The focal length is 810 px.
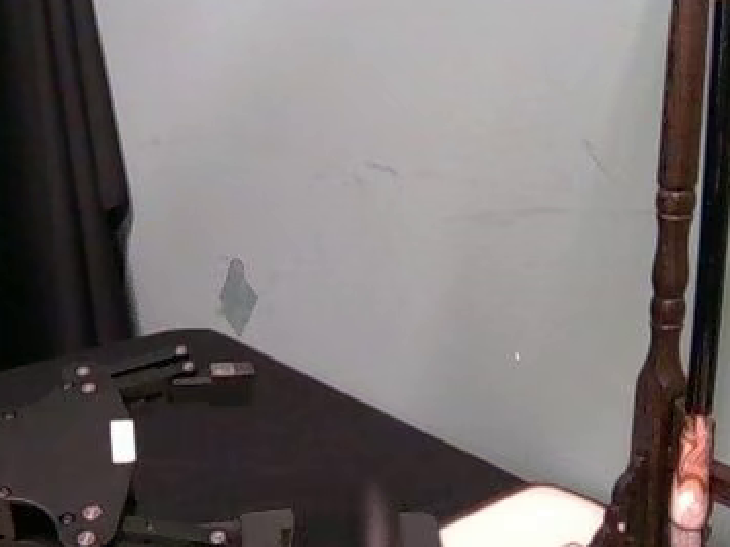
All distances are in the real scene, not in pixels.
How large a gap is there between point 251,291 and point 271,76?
0.659ft

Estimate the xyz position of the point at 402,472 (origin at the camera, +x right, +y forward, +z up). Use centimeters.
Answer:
(2.4, 51.6, -12.7)

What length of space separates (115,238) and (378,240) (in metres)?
0.459

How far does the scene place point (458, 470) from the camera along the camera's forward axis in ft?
1.697

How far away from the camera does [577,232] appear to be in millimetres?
455

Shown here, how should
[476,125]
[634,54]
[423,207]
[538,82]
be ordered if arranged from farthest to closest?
[423,207]
[476,125]
[538,82]
[634,54]

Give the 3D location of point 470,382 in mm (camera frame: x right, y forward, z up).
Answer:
(69, 538, -72)

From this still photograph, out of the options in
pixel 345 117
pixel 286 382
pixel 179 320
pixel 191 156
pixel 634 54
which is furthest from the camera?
pixel 179 320

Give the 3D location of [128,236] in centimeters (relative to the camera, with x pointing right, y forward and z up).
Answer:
(-28.4, 95.1, 4.4)

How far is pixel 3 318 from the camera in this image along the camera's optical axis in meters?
0.889

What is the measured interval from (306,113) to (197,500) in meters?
0.305

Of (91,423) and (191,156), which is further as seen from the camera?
(191,156)

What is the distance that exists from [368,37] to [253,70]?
0.494 ft

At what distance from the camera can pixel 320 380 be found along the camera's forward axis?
67.6 cm

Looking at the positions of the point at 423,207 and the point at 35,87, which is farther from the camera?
the point at 35,87

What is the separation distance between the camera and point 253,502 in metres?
0.487

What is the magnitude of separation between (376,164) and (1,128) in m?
0.500

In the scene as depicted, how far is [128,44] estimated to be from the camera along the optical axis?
0.854 m

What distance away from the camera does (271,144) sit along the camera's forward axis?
0.677 metres

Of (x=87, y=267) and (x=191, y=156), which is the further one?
(x=87, y=267)

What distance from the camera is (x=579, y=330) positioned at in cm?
46.4

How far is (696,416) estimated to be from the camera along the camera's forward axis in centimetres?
28.1

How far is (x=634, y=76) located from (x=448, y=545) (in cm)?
26.1
